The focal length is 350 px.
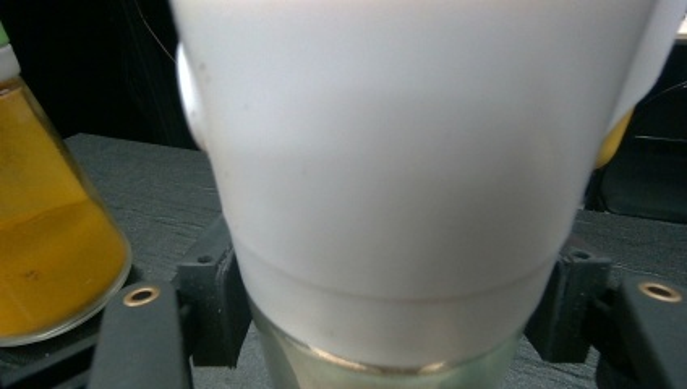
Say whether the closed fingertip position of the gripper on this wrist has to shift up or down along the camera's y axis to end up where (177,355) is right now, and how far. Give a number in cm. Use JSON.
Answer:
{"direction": "down", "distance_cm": 1.8}

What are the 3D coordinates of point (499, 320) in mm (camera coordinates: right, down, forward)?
(27, 22, 61)

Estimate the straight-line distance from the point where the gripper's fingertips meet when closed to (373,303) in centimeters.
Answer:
6.0

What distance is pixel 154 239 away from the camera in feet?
0.940

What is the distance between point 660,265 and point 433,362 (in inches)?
11.19

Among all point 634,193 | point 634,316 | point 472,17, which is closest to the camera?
point 472,17

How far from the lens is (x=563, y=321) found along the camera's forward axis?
0.071 meters

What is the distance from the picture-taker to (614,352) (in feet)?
0.211

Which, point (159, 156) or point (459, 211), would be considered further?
point (159, 156)

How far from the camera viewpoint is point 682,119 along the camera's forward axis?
113.1 cm

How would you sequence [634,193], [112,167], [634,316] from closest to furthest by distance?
1. [634,316]
2. [112,167]
3. [634,193]

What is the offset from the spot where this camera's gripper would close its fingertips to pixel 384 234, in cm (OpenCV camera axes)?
(-0.3, -0.1, -6.6)

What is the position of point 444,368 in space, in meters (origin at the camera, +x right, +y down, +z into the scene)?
(0.018, 0.032, 0.064)

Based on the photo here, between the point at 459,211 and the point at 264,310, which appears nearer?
the point at 459,211

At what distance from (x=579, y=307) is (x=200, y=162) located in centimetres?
38.7

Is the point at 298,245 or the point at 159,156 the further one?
the point at 159,156

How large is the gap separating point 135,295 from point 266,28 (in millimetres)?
55

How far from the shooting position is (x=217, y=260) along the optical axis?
0.234 ft

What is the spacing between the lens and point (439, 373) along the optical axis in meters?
0.064

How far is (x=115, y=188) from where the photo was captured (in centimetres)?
35.1

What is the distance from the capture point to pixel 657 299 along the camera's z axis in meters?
0.060

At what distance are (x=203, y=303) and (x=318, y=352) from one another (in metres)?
0.026

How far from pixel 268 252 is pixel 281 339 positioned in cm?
2.3

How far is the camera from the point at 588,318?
0.070 metres

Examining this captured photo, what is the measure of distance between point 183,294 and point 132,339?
0.052ft

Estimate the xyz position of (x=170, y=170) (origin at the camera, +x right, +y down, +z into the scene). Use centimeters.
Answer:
(-18.4, -2.5, 37.7)

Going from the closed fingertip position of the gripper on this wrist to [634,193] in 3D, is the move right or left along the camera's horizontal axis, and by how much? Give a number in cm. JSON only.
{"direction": "right", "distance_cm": 92.3}
